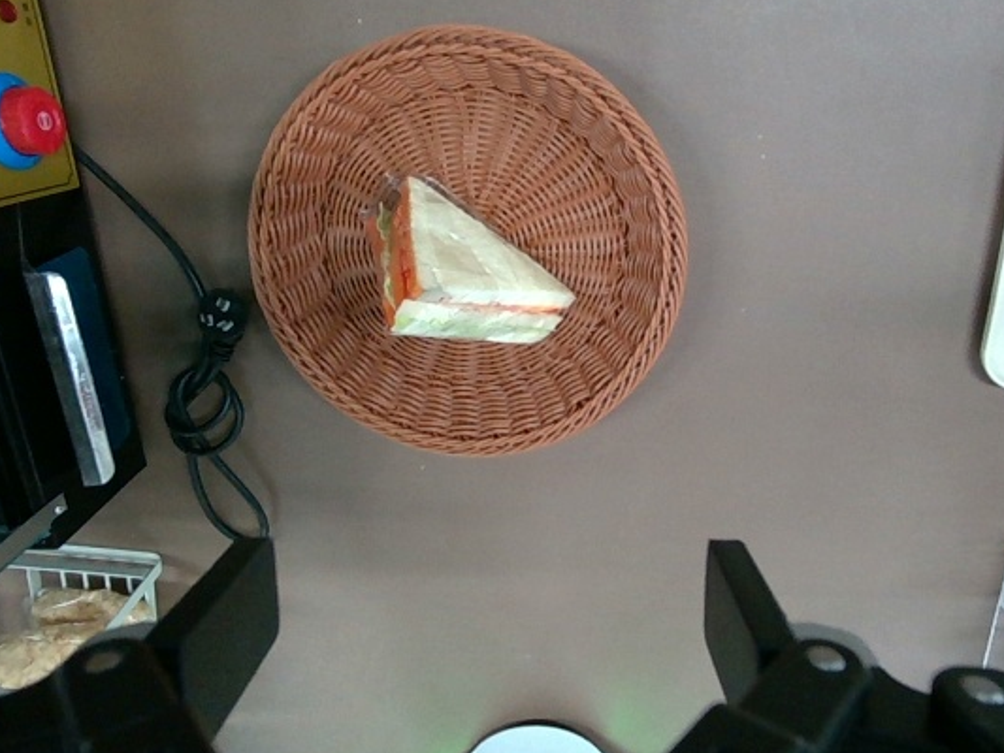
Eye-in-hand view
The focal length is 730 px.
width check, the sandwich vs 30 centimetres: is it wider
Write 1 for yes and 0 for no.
0

